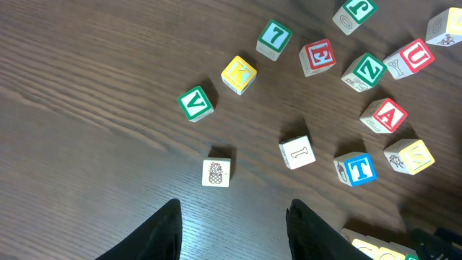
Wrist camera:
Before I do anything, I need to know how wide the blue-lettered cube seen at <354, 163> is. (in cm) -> About 3.8cm, judging by the image.
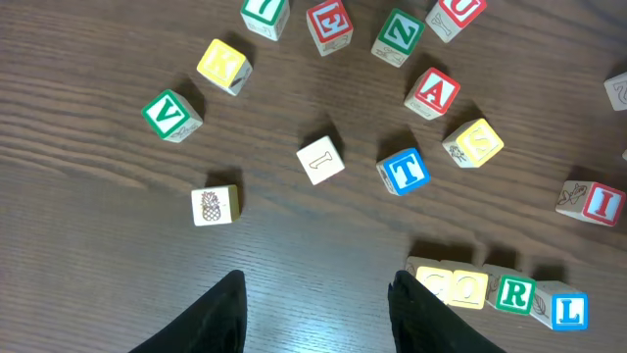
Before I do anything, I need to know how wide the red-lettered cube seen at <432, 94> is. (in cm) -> About 3.2cm, judging by the image.
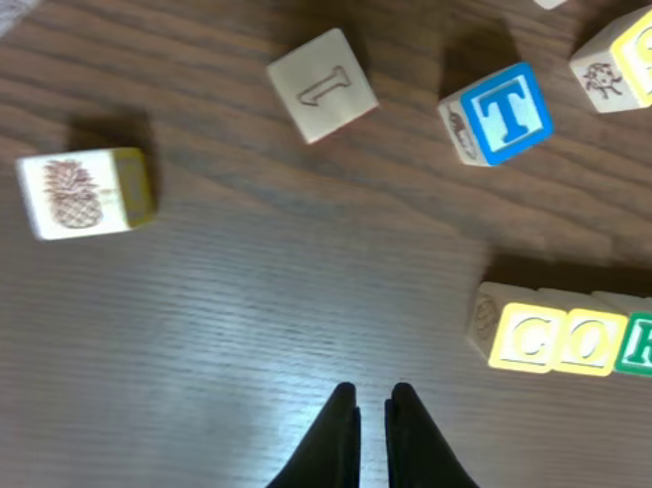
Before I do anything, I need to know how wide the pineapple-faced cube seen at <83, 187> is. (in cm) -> About 2.9cm, judging by the image.
